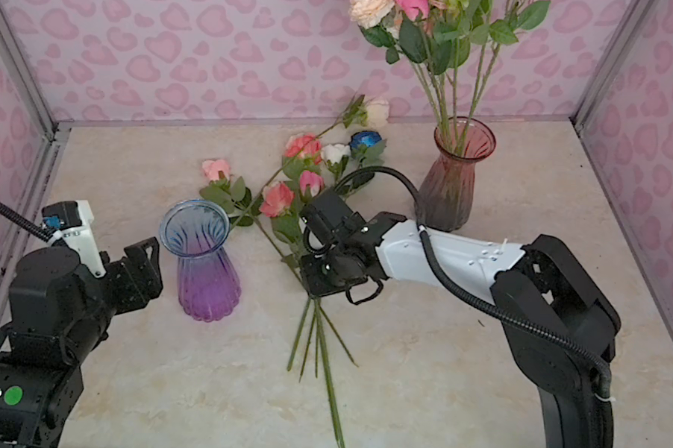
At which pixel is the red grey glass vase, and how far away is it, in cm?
(445, 191), 98.6 cm
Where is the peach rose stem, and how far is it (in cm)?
(371, 2), 78.9 cm
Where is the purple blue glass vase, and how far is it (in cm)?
(195, 230), 85.0 cm
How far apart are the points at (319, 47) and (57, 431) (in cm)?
83.6
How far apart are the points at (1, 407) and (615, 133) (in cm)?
118.0
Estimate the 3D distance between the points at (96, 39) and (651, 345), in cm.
114.3
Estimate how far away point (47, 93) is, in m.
1.207
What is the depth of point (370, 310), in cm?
95.1
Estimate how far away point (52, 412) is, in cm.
48.0
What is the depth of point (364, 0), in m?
0.792
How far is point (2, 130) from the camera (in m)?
1.102
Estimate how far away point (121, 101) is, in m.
1.224
